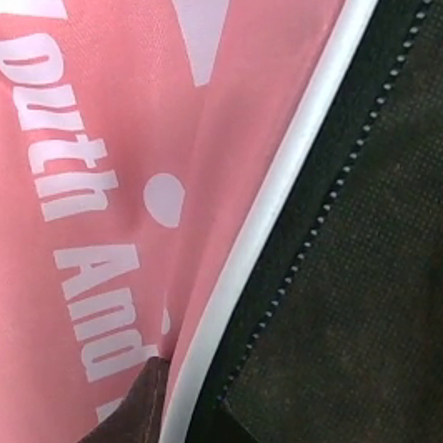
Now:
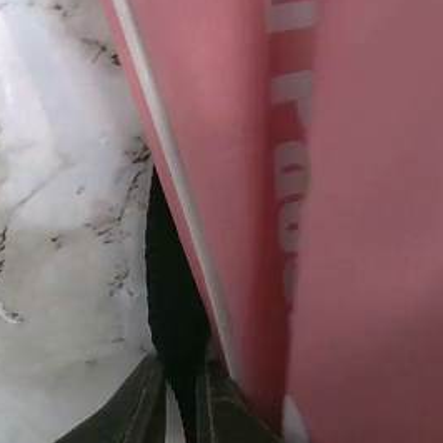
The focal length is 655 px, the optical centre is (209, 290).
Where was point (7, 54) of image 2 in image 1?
out of view
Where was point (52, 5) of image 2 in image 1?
out of view
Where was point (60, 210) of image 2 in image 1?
out of view
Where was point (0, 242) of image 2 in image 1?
out of view
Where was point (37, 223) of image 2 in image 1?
out of view
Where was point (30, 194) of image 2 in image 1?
out of view
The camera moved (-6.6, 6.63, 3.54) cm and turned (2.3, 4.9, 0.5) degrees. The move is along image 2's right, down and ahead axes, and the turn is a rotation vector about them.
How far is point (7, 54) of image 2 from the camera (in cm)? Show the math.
Match in image 1: out of view, so can't triangulate
Depth by eye: about 12.2 cm
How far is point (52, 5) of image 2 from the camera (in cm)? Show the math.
Match in image 1: out of view, so can't triangulate
Depth by eye: about 12.1 cm
